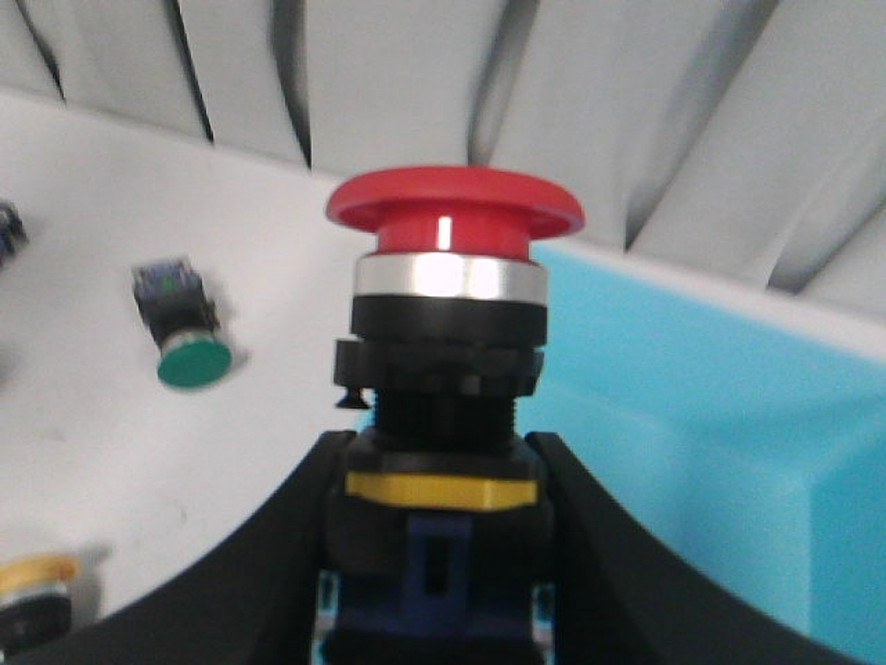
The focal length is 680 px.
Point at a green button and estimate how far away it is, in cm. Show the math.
Position in the image: (198, 360)
Edge pixels: (161, 361), (230, 361)
Apparent size = 230 − 161 = 69 px
True size ≈ 3.6 cm
Distance = focal length × true size ÷ apparent size = 680 × 3.6 ÷ 69 = 35.5 cm
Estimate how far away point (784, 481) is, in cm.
38.6
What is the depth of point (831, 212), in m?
0.436
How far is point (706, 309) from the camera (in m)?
0.329
